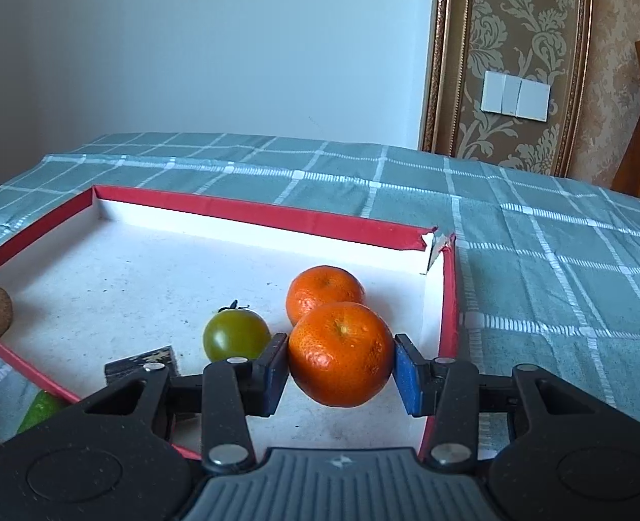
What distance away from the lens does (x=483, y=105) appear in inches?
27.98

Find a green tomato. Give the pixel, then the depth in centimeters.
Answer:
[236, 335], 17.7 centimeters

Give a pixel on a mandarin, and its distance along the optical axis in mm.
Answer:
(341, 354), 114 mm

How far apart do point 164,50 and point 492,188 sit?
0.735 meters

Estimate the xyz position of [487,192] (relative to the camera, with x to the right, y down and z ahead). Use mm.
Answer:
(205, -83, 430)

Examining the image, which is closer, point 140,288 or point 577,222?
point 140,288

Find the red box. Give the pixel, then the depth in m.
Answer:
(262, 212), 0.287 m

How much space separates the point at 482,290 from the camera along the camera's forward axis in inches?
10.25

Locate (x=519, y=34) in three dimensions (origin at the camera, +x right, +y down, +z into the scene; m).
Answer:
(0.423, -0.486, 0.628)

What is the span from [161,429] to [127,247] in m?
0.256

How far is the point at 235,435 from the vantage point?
0.063m

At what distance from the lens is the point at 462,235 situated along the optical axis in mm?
332

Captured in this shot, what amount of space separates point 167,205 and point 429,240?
0.217 meters

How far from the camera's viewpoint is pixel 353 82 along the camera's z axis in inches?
29.96

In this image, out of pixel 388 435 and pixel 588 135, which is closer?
pixel 388 435

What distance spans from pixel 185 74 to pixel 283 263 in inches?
26.78

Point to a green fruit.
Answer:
[39, 411]

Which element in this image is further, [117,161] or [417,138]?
[417,138]

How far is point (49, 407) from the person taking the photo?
0.127 meters

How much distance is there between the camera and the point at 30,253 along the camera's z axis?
25.2 cm

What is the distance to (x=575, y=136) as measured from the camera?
0.744 meters
